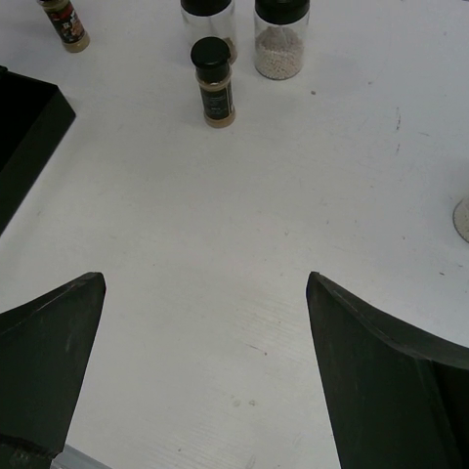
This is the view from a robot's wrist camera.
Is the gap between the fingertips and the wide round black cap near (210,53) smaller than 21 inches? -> Yes.
